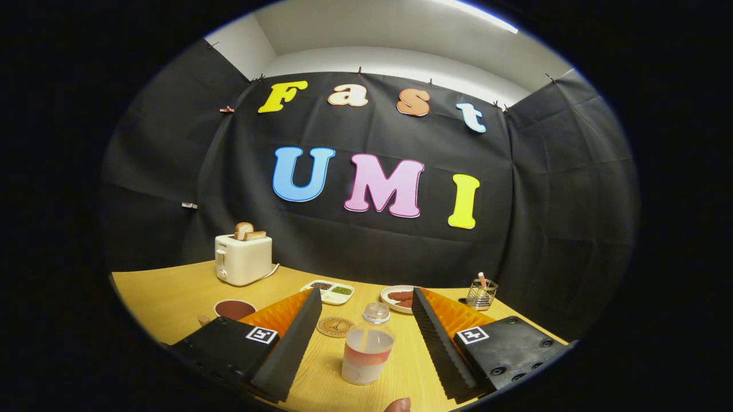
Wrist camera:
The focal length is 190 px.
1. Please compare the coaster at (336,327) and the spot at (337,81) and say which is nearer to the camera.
The coaster at (336,327).
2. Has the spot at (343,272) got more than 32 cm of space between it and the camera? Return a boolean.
True
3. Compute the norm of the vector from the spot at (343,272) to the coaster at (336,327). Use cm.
About 46.7 cm.
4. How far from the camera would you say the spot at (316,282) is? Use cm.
About 52.3 cm.
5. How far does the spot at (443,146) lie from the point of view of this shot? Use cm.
About 82.9 cm.
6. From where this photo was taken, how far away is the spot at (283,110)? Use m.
About 0.854 m.
